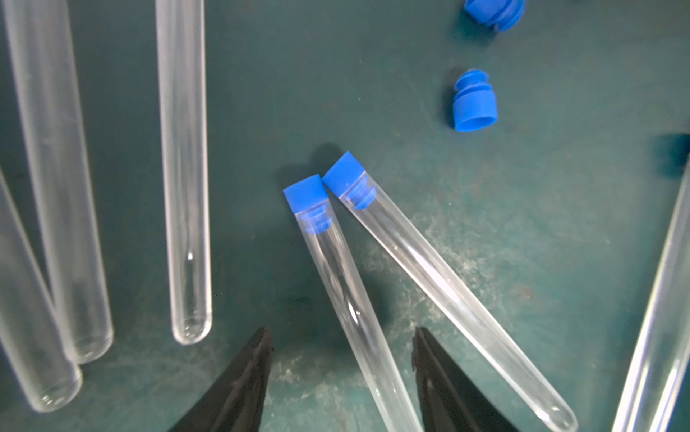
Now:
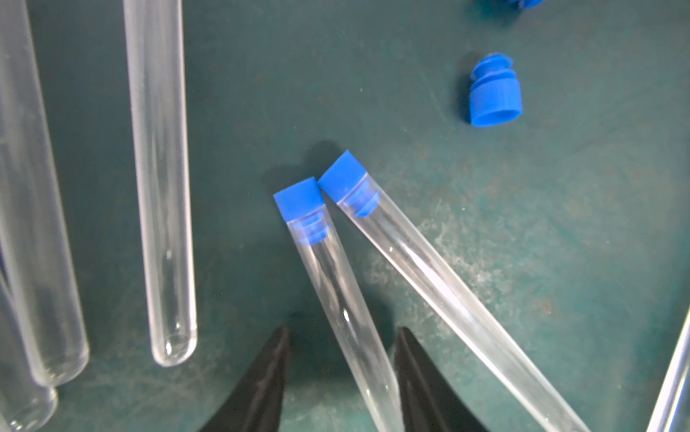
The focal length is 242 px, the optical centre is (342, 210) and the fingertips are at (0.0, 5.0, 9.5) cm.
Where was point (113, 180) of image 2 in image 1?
[140, 178]
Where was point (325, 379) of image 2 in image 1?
[327, 359]
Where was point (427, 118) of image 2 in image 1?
[417, 124]
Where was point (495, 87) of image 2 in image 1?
[474, 98]
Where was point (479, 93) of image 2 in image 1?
[461, 102]
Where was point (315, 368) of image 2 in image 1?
[318, 349]
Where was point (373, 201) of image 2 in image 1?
[370, 195]
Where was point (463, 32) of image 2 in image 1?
[447, 50]
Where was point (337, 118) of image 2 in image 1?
[338, 123]
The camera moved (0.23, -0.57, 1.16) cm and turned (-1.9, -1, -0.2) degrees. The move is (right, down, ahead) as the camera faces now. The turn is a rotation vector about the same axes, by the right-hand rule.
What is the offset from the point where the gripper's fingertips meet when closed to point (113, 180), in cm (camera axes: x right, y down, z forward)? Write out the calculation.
Same point in image 1: (140, 178)
Lens distortion: small
Corrected for the turn = (140, 178) rotated by (1.9, 1, 0.2) degrees = (146, 170)
Parallax in x = 146 − 113 = 33 px
Pixels from centre = 146 − 342 = -196 px
Depth = (focal length × move right − pixels from centre × move ahead) ÷ parallax = (242 × 0.23 − (-196) × 1.16) ÷ 33 = (55.66 − (-227.36)) ÷ 33 = 283.02 ÷ 33 = 8.6 cm
Right of the camera = (x − centre x) × depth ÷ focal length = (113 − 342) × 8.6 ÷ 242 = -8.1 cm
Down from the camera = (y − centre y) × depth ÷ focal length = (180 − 210) × 8.6 ÷ 242 = -1.1 cm
Offset = (right, down, depth) − fingertips = (-8.1, -1.1, 8.6) − (0.0, 5.0, 9.5) = (-8.1, -6.1, -0.9) cm
Is that point where the fingertips would close? no
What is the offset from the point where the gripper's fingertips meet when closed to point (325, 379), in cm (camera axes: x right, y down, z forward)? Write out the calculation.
Same point in image 1: (327, 359)
Lens distortion: small
Corrected for the turn = (327, 359) rotated by (1.9, 1, 0.2) degrees = (331, 348)
Parallax in y = 348 − 379 = -31 px
Pixels from centre = 348 − 210 = 138 px
Depth = (focal length × move down − pixels from centre × move ahead) ÷ parallax = (242 × (-0.57) − 138 × 1.16) ÷ (-31) = (-137.94 − 160.08) ÷ (-31) = -298.02 ÷ (-31) = 9.6 cm
Right of the camera ≈ -0.7 cm
Down from the camera ≈ 6.3 cm
Offset = (right, down, depth) − fingertips = (-0.7, 6.3, 9.6) − (0.0, 5.0, 9.5) = (-0.7, 1.3, 0.1) cm
Is that point where the fingertips would close? maybe
